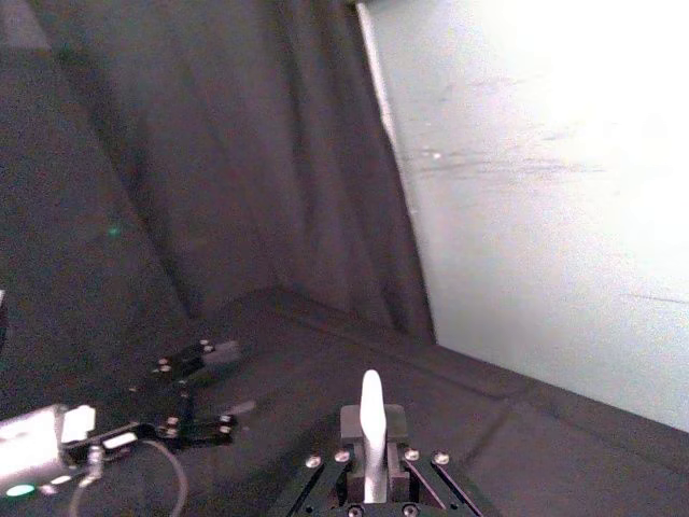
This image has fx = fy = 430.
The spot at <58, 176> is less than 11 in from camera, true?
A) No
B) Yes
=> A) No
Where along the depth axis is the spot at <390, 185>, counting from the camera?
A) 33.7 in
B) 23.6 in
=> A) 33.7 in
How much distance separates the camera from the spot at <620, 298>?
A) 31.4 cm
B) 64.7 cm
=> B) 64.7 cm
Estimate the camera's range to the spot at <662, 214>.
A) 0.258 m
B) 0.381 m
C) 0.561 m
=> C) 0.561 m
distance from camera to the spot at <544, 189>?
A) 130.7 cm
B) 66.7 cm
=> B) 66.7 cm
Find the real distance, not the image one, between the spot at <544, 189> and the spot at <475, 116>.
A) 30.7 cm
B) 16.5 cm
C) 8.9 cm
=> B) 16.5 cm
